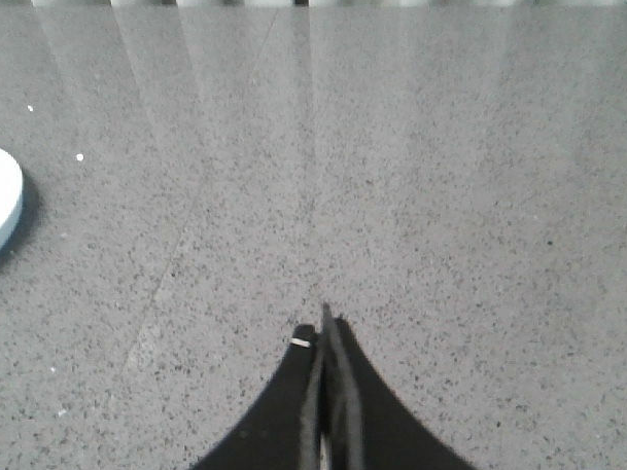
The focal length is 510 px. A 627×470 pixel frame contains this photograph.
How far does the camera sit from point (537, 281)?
0.971ft

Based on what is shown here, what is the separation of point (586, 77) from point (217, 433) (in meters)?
0.454

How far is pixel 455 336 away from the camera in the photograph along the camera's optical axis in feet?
0.886

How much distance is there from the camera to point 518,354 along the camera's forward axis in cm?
26.1

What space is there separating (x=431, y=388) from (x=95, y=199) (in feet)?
0.869

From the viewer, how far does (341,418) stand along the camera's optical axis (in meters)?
0.077

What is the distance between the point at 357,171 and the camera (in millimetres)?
382

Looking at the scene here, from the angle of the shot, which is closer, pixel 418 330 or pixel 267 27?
pixel 418 330

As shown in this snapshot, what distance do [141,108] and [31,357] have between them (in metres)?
0.265

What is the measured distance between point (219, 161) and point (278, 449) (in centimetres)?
34.7

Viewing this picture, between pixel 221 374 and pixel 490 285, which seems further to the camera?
pixel 490 285

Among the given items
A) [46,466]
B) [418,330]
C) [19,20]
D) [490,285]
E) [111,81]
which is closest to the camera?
[46,466]

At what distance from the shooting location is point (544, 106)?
44.2 cm

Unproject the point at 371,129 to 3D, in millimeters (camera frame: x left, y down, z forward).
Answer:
(-49, -89, 425)

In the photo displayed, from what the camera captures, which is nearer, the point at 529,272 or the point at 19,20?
the point at 529,272

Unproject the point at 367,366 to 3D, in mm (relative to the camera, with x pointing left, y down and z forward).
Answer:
(-10, 24, 92)

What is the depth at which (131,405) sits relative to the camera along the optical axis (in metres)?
0.248

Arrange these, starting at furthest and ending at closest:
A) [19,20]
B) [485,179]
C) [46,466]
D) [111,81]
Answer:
[19,20] > [111,81] > [485,179] > [46,466]

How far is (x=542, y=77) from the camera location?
48.1 cm

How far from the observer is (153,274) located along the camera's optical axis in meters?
0.311

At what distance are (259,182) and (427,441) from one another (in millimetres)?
319

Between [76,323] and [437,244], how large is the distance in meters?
0.217

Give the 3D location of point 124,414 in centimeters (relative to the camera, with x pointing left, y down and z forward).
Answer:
(9.0, 8.5, 24.5)
